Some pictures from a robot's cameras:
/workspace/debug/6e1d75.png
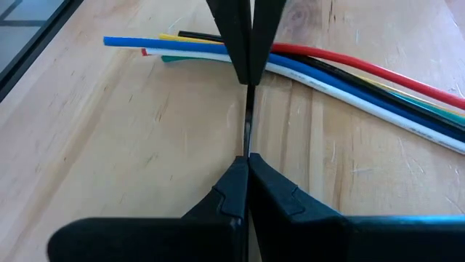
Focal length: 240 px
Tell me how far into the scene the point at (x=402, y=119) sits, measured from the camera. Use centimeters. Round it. 11 cm
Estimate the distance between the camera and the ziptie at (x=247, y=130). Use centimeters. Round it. 11 cm
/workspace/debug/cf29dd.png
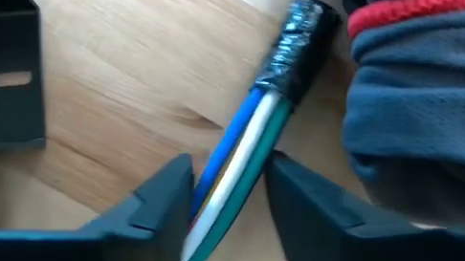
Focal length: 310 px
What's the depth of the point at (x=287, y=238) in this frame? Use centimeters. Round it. 9 cm
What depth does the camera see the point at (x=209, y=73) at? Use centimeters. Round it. 10 cm
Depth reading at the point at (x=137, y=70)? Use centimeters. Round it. 9 cm
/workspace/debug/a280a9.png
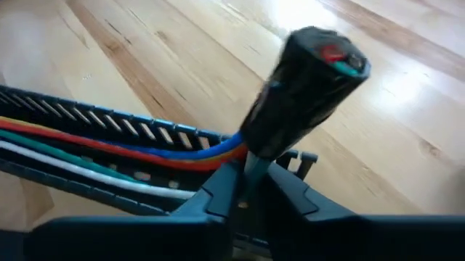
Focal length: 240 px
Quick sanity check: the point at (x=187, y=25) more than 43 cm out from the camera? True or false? False
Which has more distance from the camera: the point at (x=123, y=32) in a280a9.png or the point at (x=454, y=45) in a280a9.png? The point at (x=123, y=32) in a280a9.png
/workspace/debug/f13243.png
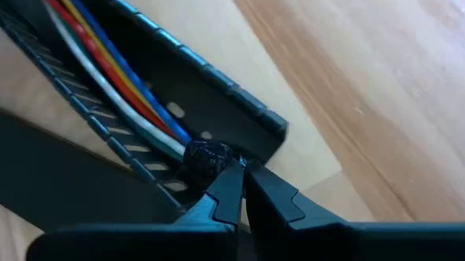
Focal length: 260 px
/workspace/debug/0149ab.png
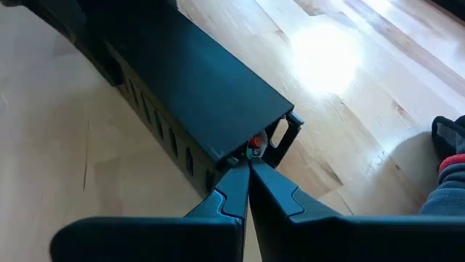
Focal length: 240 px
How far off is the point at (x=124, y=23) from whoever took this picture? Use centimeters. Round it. 14 cm
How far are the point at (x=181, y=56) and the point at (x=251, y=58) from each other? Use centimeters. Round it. 9 cm
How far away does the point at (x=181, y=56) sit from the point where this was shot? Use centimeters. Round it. 13 cm
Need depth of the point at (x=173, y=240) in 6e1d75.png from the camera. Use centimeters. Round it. 3 cm
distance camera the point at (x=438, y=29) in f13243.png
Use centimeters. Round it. 12 cm
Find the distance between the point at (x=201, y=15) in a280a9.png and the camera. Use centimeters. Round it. 25 cm
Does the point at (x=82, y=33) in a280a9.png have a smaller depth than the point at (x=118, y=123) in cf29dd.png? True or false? False
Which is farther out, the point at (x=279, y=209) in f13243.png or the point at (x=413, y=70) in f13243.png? The point at (x=413, y=70) in f13243.png
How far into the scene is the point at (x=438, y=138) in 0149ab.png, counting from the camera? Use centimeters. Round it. 15 cm
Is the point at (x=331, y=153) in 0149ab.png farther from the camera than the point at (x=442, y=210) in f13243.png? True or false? True
